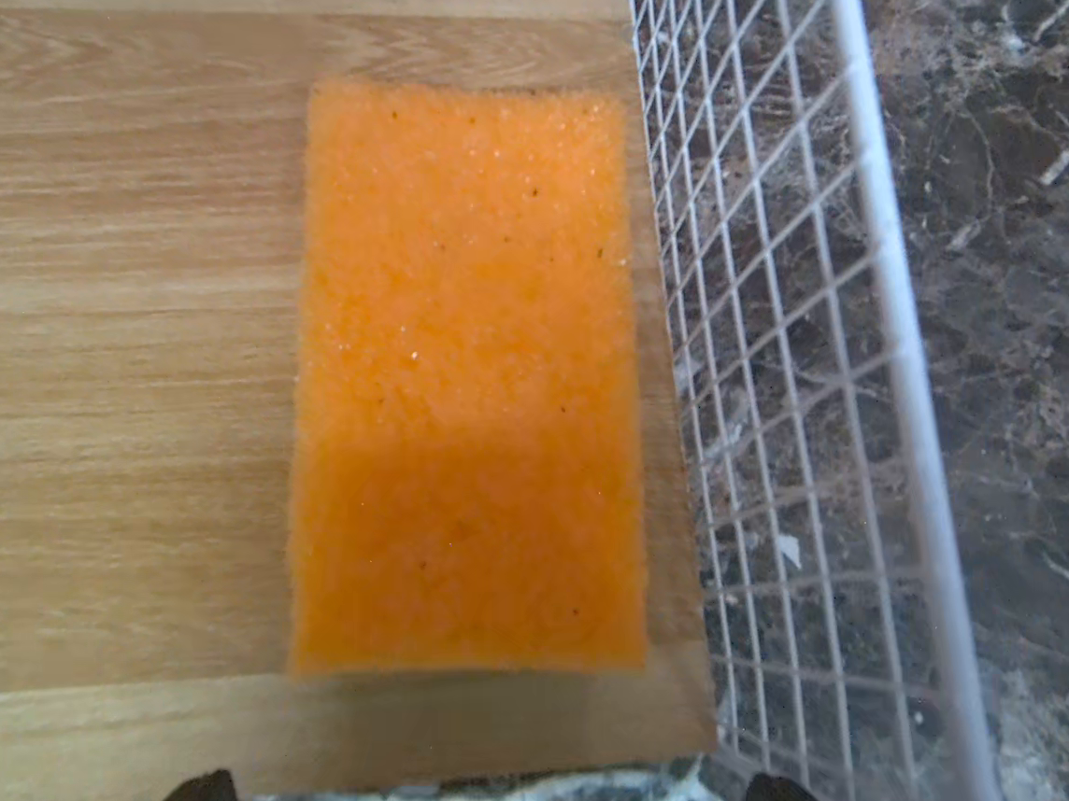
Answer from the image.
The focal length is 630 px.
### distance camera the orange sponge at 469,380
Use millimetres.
129 mm

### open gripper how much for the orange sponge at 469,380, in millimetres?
68 mm

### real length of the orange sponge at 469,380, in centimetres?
11.5 cm

